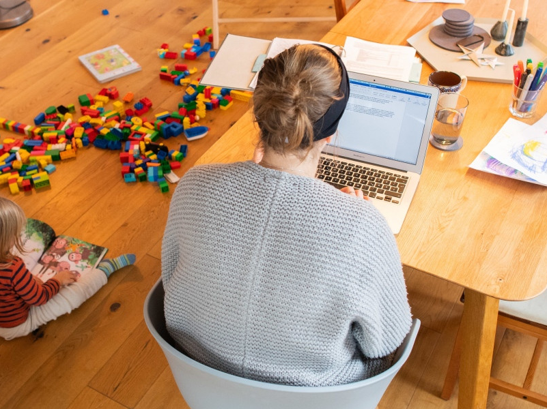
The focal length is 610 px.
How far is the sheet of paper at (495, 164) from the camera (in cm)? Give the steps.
Edges: (469, 165), (541, 185)
Real size ~ 18.8 cm
Size in pixels = sqrt((541 - 469)**2 + (185 - 165)**2) = 75 px
Depth = focal length * real size / size in pixels = 610 * 18.8 / 75 = 152.9 cm
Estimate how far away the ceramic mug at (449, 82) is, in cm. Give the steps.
Edges: (427, 82), (467, 82)
Real size ~ 10.9 cm
Size in pixels = 467 - 427 = 40 px
Depth = focal length * real size / size in pixels = 610 * 10.9 / 40 = 166.2 cm
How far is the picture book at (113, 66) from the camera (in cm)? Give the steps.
Edges: (78, 58), (141, 69)
Real size ~ 33.0 cm
Size in pixels = sqrt((141 - 78)**2 + (69 - 58)**2) = 64 px
Depth = focal length * real size / size in pixels = 610 * 33.0 / 64 = 314.5 cm
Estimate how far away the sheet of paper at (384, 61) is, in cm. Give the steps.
Edges: (343, 48), (417, 60)
Real size ~ 23.0 cm
Size in pixels = sqrt((417 - 343)**2 + (60 - 48)**2) = 75 px
Depth = focal length * real size / size in pixels = 610 * 23.0 / 75 = 187.1 cm
